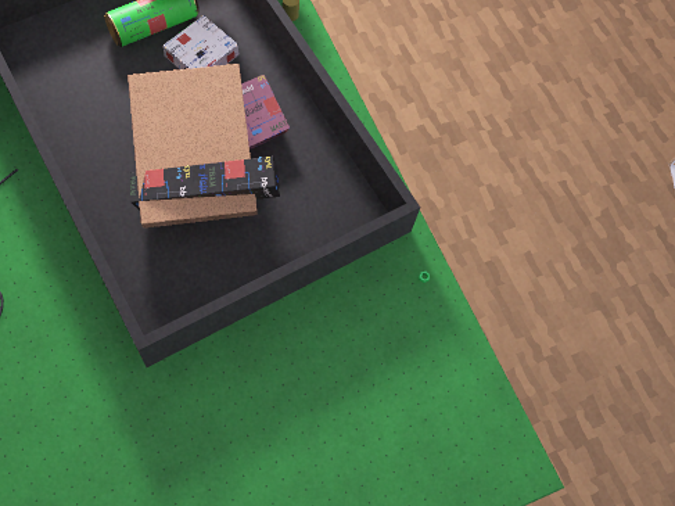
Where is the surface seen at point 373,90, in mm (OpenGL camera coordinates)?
(103, 465, -2322)

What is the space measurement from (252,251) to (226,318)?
0.371 feet

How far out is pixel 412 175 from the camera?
2220 millimetres

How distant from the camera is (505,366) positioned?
202.3cm

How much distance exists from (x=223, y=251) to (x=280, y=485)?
1.029 feet

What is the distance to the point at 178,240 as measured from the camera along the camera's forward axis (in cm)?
109.0

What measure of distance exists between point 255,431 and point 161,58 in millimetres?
576

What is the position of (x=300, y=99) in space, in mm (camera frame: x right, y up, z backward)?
(-56, 228, -1199)

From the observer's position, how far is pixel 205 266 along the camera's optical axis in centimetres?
107.8

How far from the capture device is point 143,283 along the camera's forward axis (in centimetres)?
106.1

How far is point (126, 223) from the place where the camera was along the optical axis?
1094 mm

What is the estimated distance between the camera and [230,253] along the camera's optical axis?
1.090 m

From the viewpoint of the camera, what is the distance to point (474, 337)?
1.075m

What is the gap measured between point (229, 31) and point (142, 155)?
11.84 inches

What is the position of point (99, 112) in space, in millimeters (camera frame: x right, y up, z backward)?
(-346, 203, -1160)

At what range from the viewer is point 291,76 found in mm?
1213
